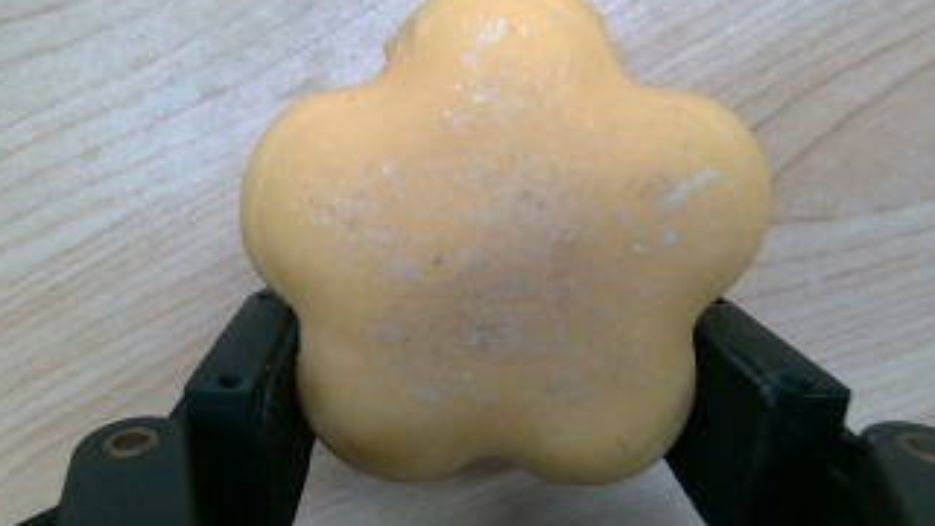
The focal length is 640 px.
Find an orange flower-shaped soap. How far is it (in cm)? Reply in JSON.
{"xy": [506, 206], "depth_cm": 6.8}
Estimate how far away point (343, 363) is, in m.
0.07
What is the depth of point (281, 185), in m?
0.07
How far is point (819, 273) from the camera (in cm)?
11.2
